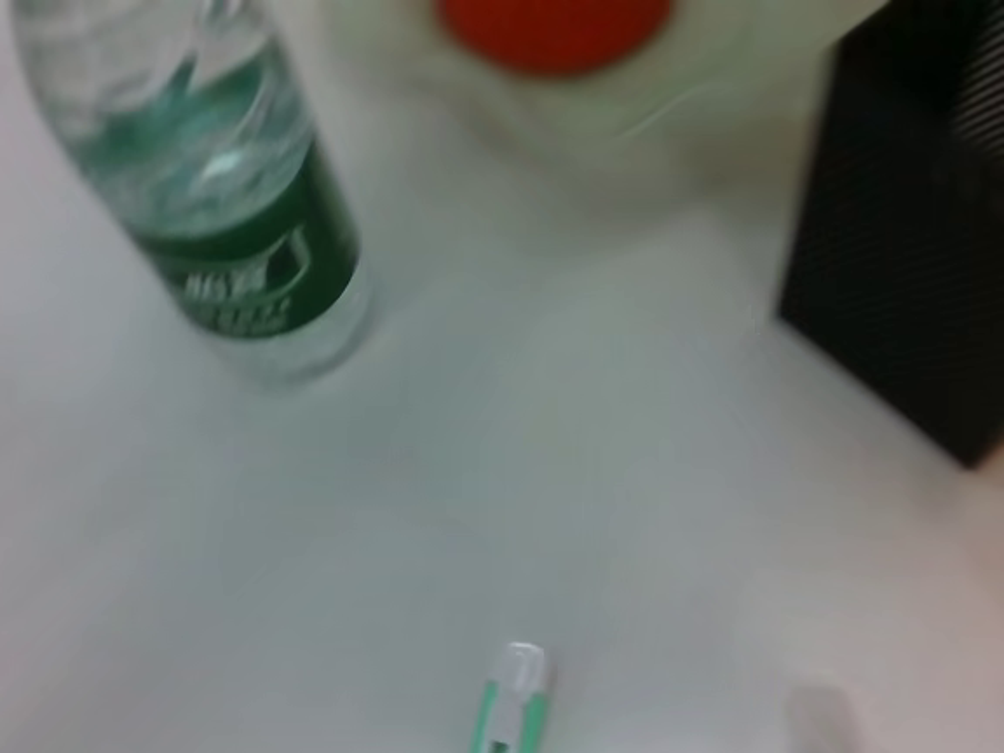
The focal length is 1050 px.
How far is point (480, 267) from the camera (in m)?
0.337
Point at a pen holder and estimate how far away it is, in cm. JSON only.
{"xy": [917, 244], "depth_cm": 24.3}
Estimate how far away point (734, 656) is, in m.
0.273
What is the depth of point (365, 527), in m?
0.302
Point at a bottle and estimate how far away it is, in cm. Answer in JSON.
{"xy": [229, 210], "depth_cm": 25.7}
